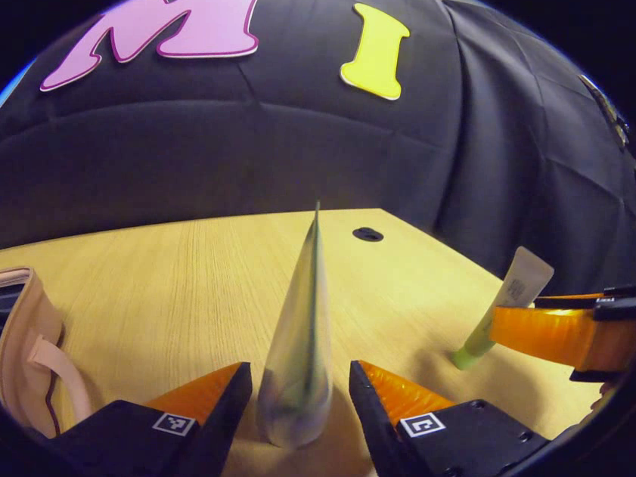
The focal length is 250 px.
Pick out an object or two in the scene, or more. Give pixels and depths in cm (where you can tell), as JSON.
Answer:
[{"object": "table", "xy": [166, 295], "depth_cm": 21.9}, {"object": "pale tube", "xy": [300, 342]}]

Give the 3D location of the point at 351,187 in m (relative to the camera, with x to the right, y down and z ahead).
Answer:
(0.072, -0.126, 0.507)

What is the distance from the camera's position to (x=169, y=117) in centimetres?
27.1

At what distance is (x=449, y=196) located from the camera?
61.7 centimetres

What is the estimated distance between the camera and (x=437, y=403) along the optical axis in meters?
0.072

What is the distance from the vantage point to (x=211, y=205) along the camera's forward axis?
39.9cm

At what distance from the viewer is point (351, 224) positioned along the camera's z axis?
0.460m

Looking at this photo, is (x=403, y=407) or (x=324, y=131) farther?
(x=324, y=131)

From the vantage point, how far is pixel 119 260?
0.851 ft

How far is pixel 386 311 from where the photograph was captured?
0.242 m

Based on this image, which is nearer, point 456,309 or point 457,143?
point 456,309

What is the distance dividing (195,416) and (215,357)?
0.359 feet

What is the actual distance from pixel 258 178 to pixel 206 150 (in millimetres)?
108

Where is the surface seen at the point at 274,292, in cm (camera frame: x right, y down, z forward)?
(-4.7, 6.7, 25.2)

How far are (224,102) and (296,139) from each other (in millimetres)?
145

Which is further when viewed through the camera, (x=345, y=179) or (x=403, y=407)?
(x=345, y=179)

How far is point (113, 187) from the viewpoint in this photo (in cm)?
28.5

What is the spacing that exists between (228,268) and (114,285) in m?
0.153
